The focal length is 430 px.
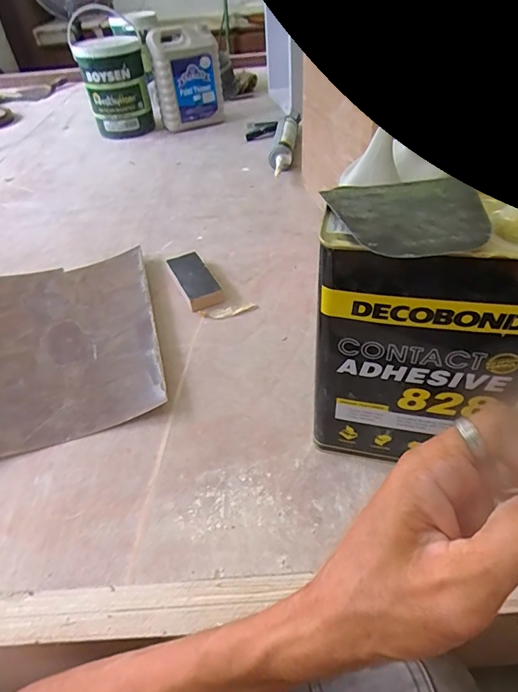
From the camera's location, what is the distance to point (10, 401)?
20.55 inches

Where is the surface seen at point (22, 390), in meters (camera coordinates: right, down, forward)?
(-0.297, 0.055, 0.537)

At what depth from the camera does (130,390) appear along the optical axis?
51.3 cm

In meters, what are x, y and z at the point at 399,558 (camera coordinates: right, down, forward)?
(0.055, 0.083, 0.167)

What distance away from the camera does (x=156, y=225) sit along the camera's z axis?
867 millimetres

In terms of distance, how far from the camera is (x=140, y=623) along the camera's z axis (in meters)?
0.308

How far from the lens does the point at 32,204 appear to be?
1.001 meters

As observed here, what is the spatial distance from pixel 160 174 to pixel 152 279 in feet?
1.734

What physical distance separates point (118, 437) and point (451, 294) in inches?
14.49

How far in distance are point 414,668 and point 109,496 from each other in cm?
29.6

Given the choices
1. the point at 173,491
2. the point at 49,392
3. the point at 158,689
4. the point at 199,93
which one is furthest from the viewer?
the point at 199,93

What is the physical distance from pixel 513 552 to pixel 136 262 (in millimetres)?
670

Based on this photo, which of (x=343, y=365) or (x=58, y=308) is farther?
(x=58, y=308)

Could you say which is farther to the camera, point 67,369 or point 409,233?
point 67,369

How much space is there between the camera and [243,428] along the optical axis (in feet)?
1.559

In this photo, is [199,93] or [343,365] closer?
[343,365]

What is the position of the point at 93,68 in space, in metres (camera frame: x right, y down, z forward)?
(-0.482, -0.804, 1.245)

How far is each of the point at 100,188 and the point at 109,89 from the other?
436 millimetres

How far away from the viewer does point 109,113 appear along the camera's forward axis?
1307mm

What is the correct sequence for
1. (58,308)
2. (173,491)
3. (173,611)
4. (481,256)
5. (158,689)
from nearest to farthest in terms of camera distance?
(158,689)
(481,256)
(173,611)
(173,491)
(58,308)

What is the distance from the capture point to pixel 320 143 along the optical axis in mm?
800

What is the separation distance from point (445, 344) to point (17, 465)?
0.439m

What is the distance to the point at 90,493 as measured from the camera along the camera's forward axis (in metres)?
0.430
